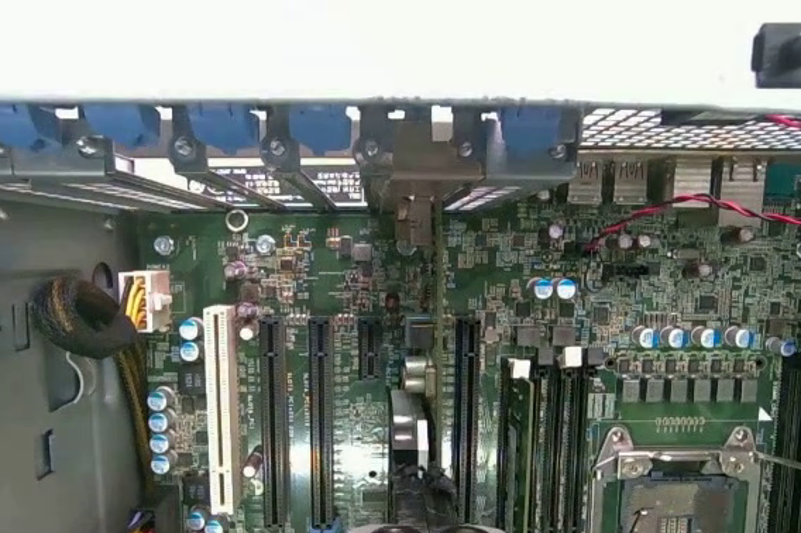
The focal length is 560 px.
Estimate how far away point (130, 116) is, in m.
0.107
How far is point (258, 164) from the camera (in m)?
0.123
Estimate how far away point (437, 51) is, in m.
0.078
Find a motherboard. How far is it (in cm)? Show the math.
Pixel: (594, 385)
Endpoints: (149, 357), (780, 389)
Size in pixels = sqrt((780 - 149)**2 + (389 - 357)**2) = 632 px
Physical size ~ 27.4 cm
Depth = focal length * physical size / size in pixels = 560 * 27.4 / 632 = 24.3 cm
